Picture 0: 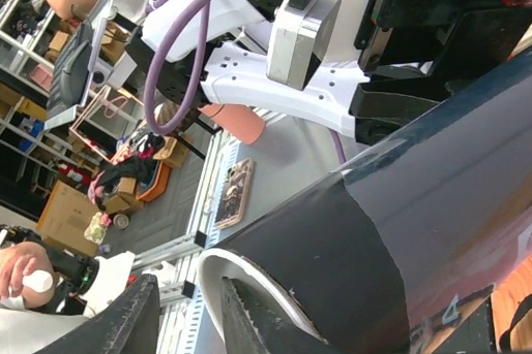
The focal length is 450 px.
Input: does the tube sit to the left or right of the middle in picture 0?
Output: right
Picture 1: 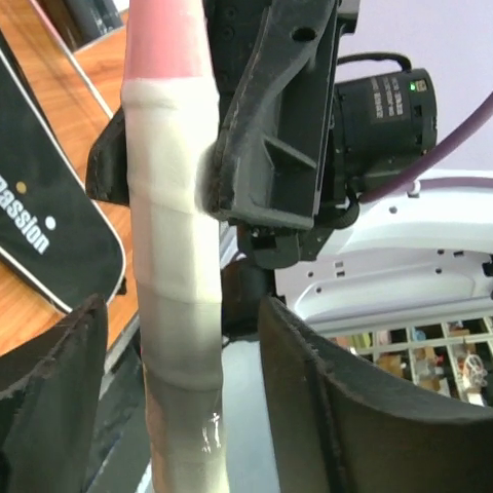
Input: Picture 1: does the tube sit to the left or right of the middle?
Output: left
